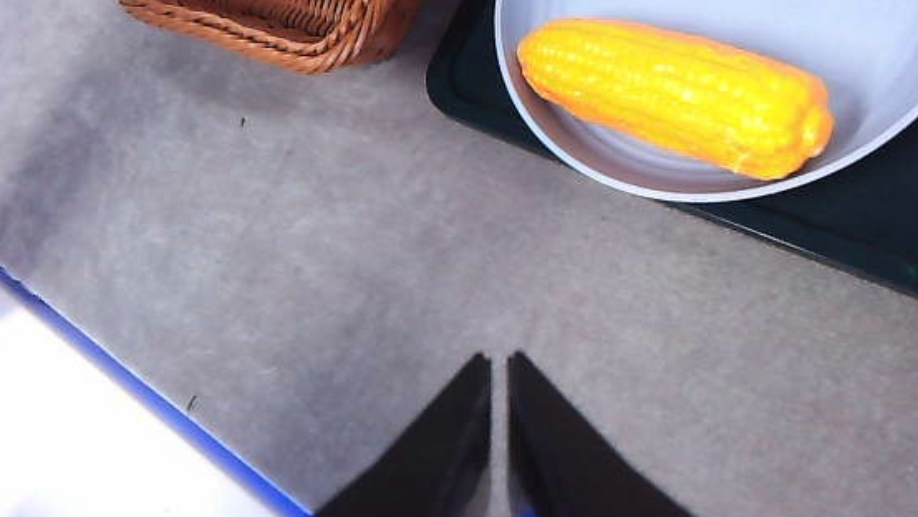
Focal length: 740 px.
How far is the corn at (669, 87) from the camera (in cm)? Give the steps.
Actual size ≈ 13.0 cm
Endpoints: (522, 38), (827, 140)
Apparent size = √((827 - 522)² + (140 - 38)²) = 322 px
Distance from the camera = focal length × actual size / apparent size = 740 × 13.0 / 322 = 29.9 cm
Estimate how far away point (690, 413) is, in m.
0.284
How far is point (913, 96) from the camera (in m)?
0.264
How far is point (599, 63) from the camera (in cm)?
29.8
